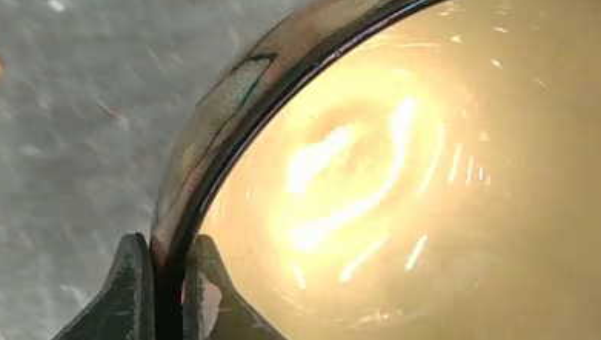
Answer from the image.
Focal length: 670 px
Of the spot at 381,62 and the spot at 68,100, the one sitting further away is the spot at 68,100.
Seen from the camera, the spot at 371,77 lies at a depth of 7.2 inches.
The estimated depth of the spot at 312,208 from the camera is 7.5 inches.
